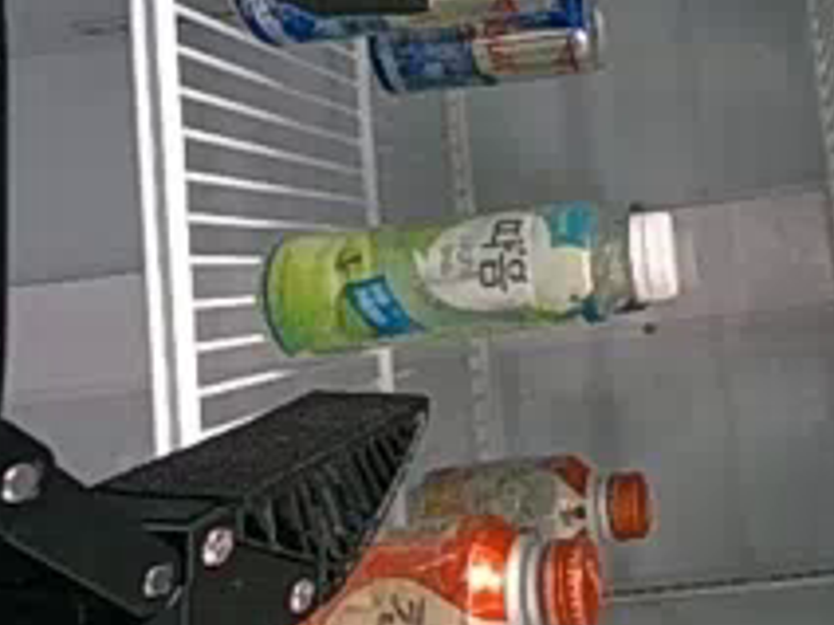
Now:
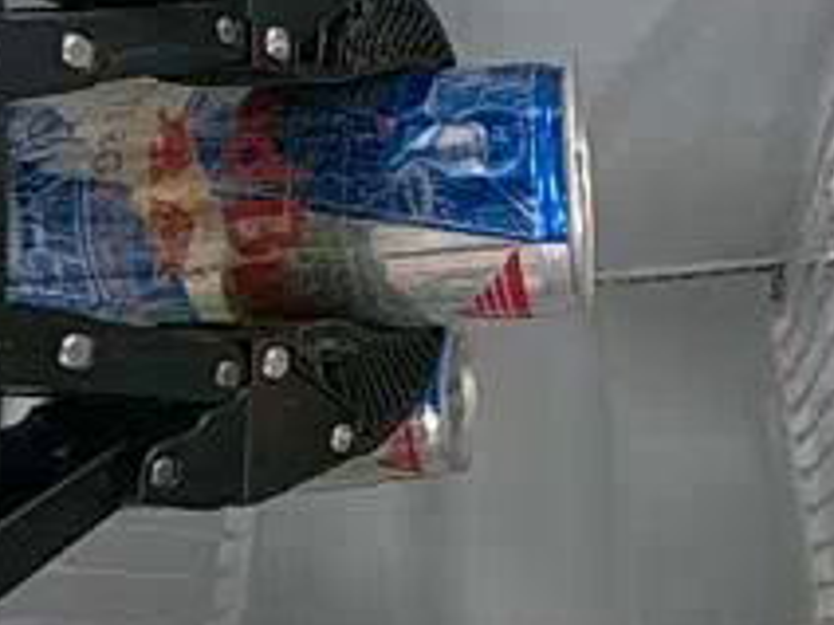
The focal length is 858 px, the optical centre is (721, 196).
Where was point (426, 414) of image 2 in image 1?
[578, 32]
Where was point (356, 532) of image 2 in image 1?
[530, 120]
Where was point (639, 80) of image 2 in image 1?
out of view
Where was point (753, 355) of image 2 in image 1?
out of view
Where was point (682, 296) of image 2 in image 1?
out of view
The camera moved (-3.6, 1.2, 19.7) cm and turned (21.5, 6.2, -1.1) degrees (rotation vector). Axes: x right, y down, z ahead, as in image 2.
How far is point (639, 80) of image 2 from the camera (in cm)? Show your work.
In image 1: out of view, so can't triangulate
Depth by eye: about 29.4 cm
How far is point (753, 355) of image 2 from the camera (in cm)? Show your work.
In image 1: out of view, so can't triangulate
Depth by eye: about 48.3 cm
